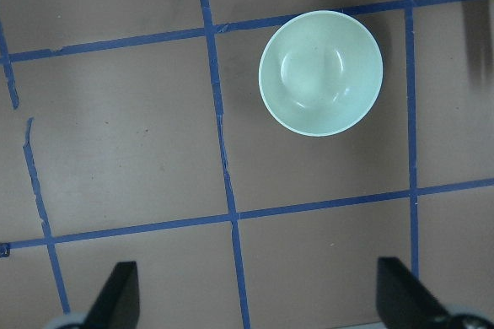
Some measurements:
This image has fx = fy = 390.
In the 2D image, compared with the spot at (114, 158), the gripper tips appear lower.
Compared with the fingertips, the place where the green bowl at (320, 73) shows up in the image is higher.
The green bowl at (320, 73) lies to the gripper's right.
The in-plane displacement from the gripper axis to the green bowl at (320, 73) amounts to 0.103m right and 0.086m up.
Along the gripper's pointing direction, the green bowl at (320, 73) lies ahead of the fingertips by 0.331m.
